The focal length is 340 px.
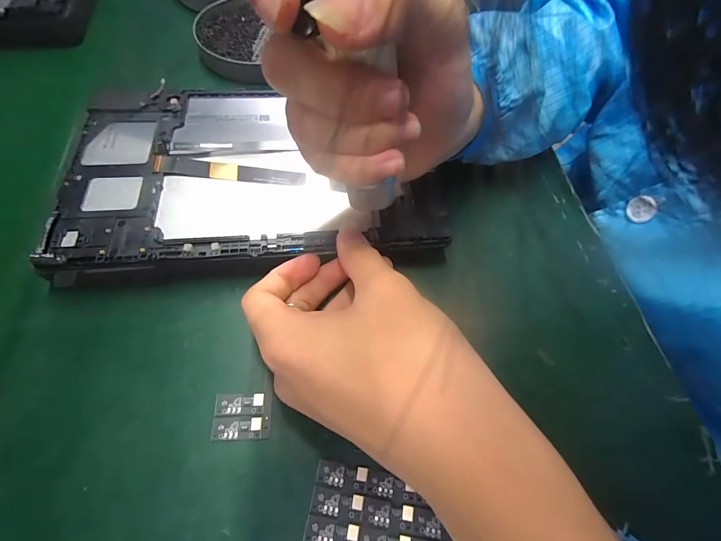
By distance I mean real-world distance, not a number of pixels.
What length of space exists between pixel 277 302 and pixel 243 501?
9.9 cm

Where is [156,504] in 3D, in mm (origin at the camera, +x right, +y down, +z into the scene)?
(-99, 114, 165)

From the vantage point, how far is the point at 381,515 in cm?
16.6

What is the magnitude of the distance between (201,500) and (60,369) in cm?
10.6

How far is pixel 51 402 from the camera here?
0.179m

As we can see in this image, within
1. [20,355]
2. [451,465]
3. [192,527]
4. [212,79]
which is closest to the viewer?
[451,465]

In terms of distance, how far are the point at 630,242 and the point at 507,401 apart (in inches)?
8.44

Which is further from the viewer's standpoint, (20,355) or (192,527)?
(20,355)

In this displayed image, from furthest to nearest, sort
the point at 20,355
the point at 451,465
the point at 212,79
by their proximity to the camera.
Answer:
the point at 212,79, the point at 20,355, the point at 451,465

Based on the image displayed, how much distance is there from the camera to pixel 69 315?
201 millimetres

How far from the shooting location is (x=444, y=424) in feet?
0.430

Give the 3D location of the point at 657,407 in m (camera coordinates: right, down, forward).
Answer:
(0.178, 0.082, 0.204)

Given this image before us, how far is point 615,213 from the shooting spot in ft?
0.908

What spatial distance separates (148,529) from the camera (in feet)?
0.527

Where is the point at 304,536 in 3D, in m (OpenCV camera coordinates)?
(-0.026, 0.126, 0.161)

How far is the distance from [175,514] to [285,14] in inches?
8.40

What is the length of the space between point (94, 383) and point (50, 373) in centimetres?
2.5

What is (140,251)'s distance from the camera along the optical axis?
19.7cm

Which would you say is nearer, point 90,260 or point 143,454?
point 143,454

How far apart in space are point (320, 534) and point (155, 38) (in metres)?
0.463

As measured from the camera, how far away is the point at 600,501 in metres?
0.182

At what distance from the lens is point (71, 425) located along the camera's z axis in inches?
6.89

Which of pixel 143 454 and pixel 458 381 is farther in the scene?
pixel 143 454
